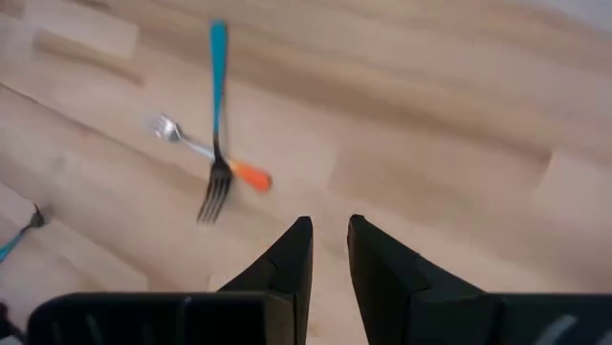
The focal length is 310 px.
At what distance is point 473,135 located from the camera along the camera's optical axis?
24.1cm

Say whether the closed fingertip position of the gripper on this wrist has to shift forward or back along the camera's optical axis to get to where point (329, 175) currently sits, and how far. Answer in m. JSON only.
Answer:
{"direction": "forward", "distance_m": 0.173}

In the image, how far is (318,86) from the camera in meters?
0.282

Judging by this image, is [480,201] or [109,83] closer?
[480,201]

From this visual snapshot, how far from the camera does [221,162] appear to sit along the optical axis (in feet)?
1.039

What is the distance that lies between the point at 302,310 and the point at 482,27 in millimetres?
254

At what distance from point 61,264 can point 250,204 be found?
310mm

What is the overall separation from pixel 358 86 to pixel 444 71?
0.069 m

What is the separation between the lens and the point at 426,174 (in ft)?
0.834

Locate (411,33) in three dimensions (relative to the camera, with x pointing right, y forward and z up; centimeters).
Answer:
(8.9, 25.2, 11.5)

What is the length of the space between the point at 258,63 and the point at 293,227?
9.60 inches

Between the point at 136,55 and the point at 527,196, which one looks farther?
the point at 136,55

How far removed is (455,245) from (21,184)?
1.839 feet

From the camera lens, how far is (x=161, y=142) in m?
0.348

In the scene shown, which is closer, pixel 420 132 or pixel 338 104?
pixel 420 132

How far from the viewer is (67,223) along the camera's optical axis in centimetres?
41.0

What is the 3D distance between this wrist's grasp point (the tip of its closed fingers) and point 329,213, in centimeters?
17.7

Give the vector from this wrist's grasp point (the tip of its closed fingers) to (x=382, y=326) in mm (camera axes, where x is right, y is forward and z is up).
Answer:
(10, -30, -21)

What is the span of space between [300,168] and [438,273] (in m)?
0.229

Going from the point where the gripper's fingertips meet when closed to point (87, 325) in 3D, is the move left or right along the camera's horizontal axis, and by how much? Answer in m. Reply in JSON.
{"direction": "left", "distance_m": 0.036}

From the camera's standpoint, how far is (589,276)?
219mm

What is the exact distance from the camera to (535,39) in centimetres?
22.4

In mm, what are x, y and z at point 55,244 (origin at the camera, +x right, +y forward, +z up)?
(-339, 420, -97)

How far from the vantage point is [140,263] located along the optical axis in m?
0.369

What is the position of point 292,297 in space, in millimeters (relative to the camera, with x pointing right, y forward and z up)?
(-2, 60, -24)
